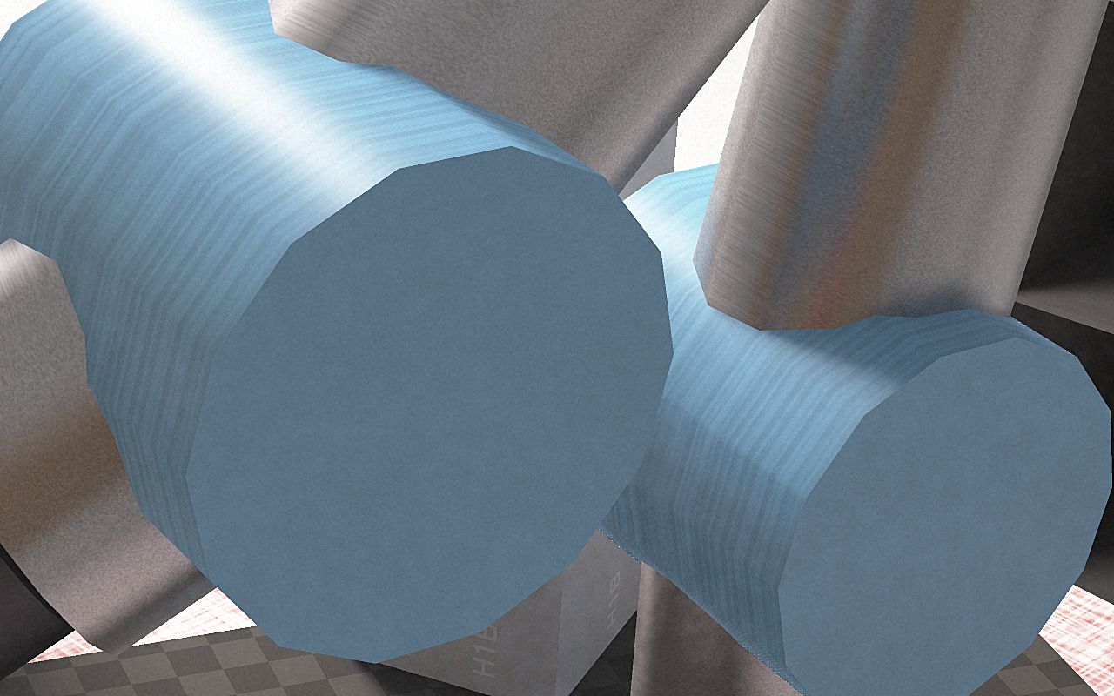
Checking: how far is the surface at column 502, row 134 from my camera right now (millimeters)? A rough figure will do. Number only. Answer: 567
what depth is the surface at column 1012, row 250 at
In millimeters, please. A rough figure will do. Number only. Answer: 753
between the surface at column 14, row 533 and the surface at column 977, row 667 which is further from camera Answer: surface at column 977, row 667
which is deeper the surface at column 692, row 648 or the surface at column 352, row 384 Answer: surface at column 692, row 648
